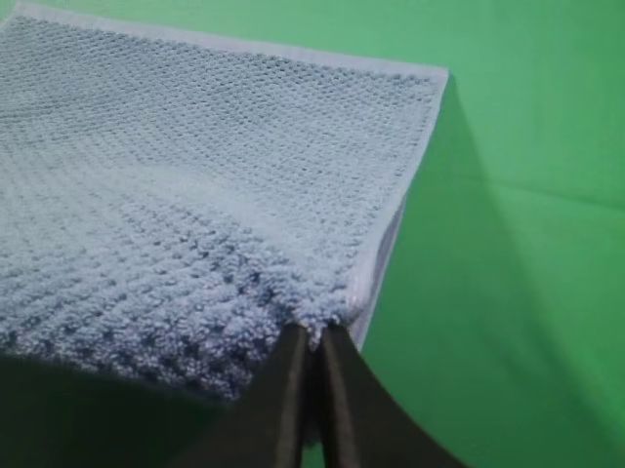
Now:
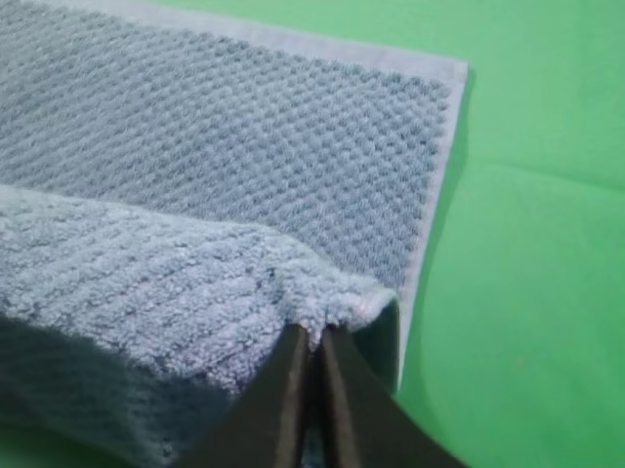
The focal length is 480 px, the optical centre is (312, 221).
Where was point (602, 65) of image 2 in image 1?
[546, 95]
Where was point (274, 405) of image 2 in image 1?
on the gripper
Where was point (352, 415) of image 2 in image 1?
on the gripper
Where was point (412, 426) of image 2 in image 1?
on the gripper
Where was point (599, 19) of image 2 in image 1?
[544, 63]
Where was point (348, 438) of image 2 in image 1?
on the gripper
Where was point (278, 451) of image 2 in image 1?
on the gripper
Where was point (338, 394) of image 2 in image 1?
on the gripper
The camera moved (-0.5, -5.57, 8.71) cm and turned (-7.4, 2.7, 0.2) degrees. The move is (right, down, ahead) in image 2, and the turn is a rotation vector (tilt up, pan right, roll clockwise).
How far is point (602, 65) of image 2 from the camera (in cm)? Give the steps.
In image 1: (546, 95)
Lens distortion: small
Corrected for the turn = (546, 95) rotated by (7.4, -2.7, -0.2) degrees = (527, 29)
Parallax in x = 527 - 602 = -75 px
Pixels from centre = 527 - 312 = 215 px
Depth = (focal length × move right - pixels from centre × move ahead) / parallax = (480 × (-0.5) - 215 × 8.71) / (-75) = (-240 - 1872.65) / (-75) = -2112.65 / (-75) = 28.2 cm
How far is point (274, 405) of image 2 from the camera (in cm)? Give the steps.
In image 1: it moves with the camera, so can't triangulate
Estimated depth ≈ 8.1 cm
